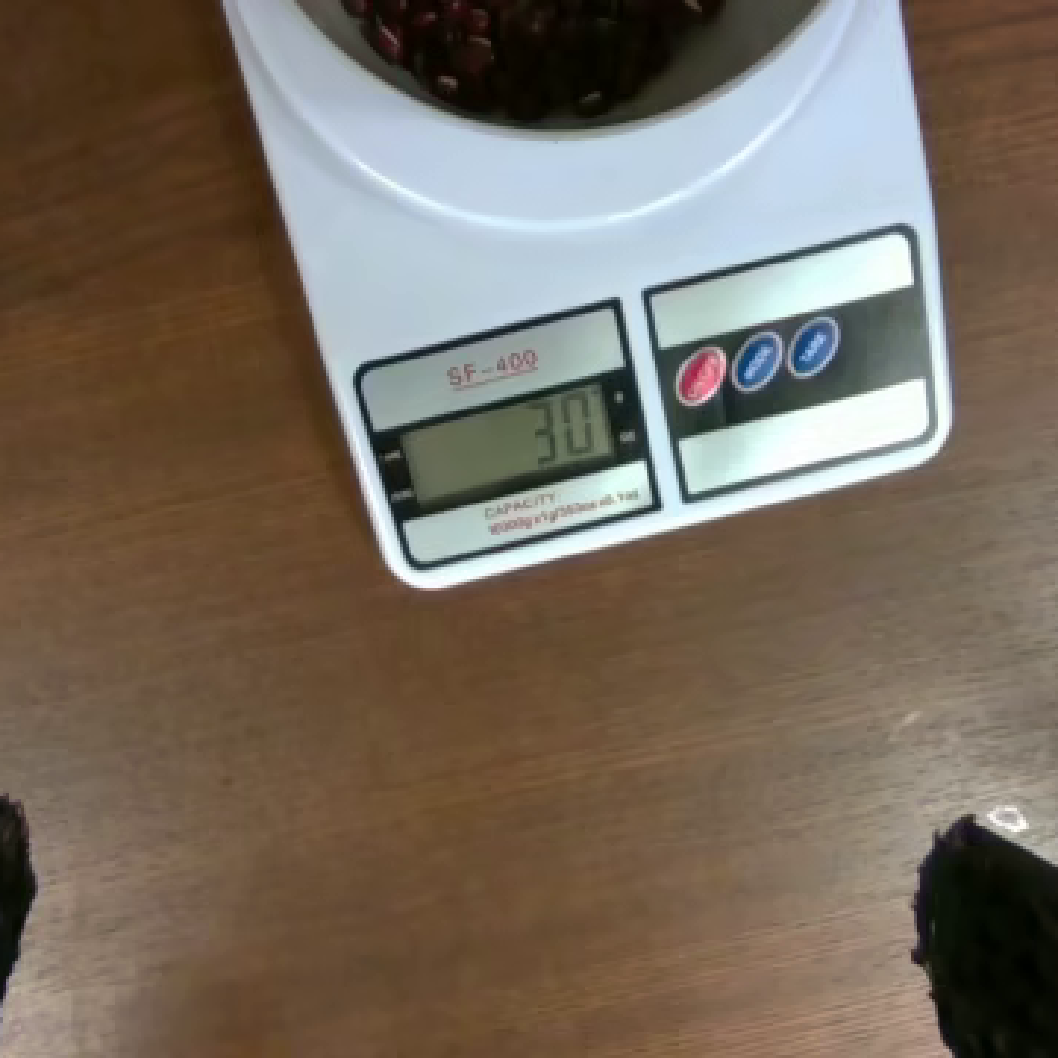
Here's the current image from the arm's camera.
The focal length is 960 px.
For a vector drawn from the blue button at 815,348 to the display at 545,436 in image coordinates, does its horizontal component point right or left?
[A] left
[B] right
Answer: [A] left
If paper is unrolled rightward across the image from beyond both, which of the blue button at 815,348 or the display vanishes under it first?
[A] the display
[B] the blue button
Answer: [A] the display
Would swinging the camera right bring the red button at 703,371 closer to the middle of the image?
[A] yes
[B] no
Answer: [A] yes
